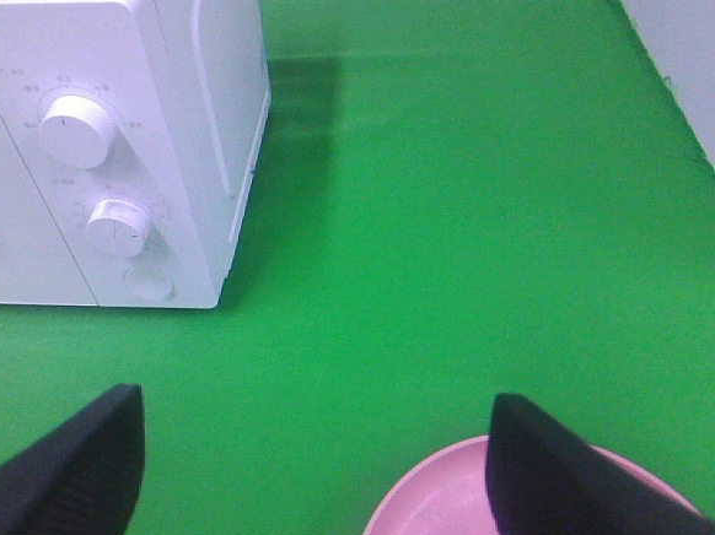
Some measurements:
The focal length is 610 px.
If a curtain were drawn across the photo starting from the left edge, would the white knob at pixel (78,131) be hidden before the centre is? yes
Because of the white knob at pixel (78,131), which side of the frame is the risky lane, right or left? left
